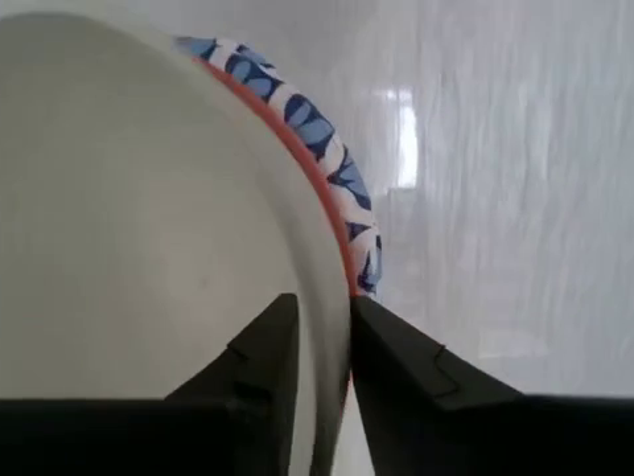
Which sits closer to the camera, the spot at pixel 24,267 or the spot at pixel 289,333, in this frame?
1) the spot at pixel 24,267
2) the spot at pixel 289,333
=> 2)
Is the spot at pixel 161,76 out past 20 centimetres from the camera?
1) Yes
2) No
=> 2)
Roughly how much farther back than the spot at pixel 383,325 is the spot at pixel 633,35?
1) 18.4 centimetres
2) 12.7 centimetres
=> 2)
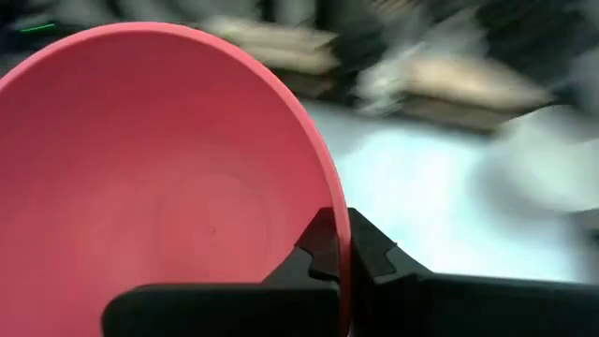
Which sits closer to the camera, the spot at pixel 280,172 or the spot at pixel 433,249, in this frame?
1) the spot at pixel 280,172
2) the spot at pixel 433,249
=> 1)
Is the spot at pixel 152,160 out past 30 centimetres from the camera?
1) Yes
2) No
=> 2)
Roughly how much farther back than the spot at pixel 326,238 is the spot at pixel 492,247?
1) 35.3 centimetres
2) 68.9 centimetres
=> 1)
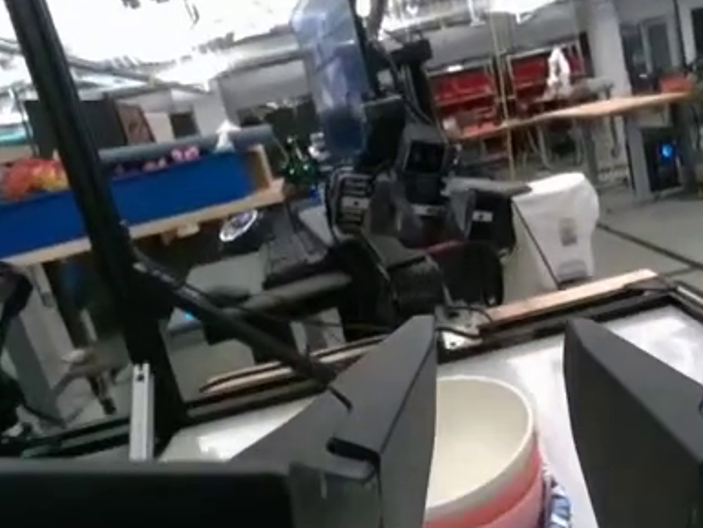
Which sits closer to the camera, the spot at pixel 212,13 or the spot at pixel 486,232, in this frame?
1) the spot at pixel 212,13
2) the spot at pixel 486,232
=> 2)
Is the spot at pixel 174,388 out past 200 centimetres from the camera?
1) No
2) Yes
=> 1)
Roughly how much farther back than the spot at pixel 616,437 is the spot at pixel 243,422?
1) 157.6 centimetres
2) 79.5 centimetres
=> 2)
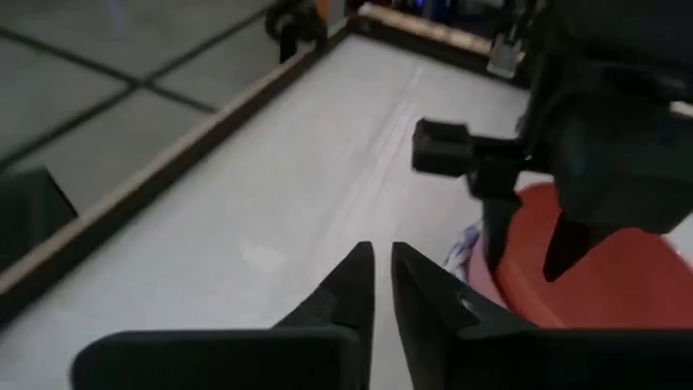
Which sits closer to the camera, the spot at pixel 149,134 or the spot at pixel 523,59, in this frame?
1) the spot at pixel 149,134
2) the spot at pixel 523,59
=> 2)
Is the spot at pixel 147,86 out past 100 centimetres from the camera?
1) No
2) Yes
=> 2)
Roughly how much farther back than the spot at pixel 86,332 is the spot at pixel 101,191?
1) 25.9 centimetres
2) 115.6 centimetres
3) 54.8 centimetres
4) 244.2 centimetres
=> 2)
